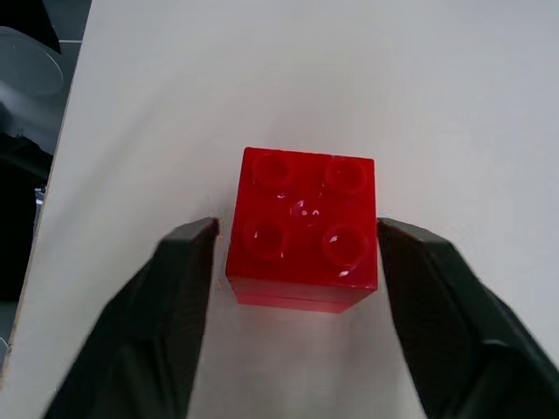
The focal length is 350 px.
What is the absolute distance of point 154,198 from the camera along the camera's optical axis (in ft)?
0.406

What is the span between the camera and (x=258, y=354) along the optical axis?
0.330ft

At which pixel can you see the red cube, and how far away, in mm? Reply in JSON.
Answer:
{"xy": [303, 229], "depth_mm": 82}

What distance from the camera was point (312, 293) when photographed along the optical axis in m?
0.092

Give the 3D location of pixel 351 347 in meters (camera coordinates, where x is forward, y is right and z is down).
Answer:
(0.102, 0.023, 0.041)

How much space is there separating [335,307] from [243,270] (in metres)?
0.033

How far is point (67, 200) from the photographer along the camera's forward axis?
4.85 inches

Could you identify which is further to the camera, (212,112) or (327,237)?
(212,112)

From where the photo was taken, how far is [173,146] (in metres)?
0.133

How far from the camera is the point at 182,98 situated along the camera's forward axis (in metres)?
0.143

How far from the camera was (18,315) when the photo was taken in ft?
0.348

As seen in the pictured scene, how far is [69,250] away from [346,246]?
0.303 feet

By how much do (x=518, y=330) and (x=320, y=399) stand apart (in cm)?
5.7

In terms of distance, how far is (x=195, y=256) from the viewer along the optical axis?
8.2cm

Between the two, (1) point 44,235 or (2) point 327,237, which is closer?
(2) point 327,237

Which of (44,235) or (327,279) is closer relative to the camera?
(327,279)

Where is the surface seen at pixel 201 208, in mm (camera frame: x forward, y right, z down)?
(122, -26, 0)
